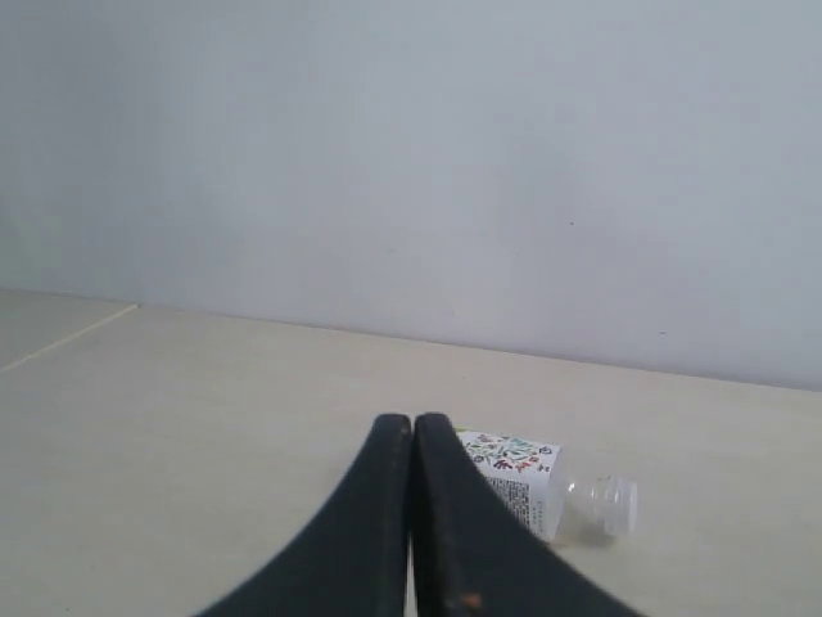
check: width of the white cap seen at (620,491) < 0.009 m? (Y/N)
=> N
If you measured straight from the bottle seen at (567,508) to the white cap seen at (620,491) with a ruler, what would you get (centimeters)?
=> Approximately 6.9 cm
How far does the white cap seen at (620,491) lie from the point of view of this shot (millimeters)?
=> Approximately 464 mm
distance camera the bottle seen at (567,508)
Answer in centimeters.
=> Approximately 52.0 cm
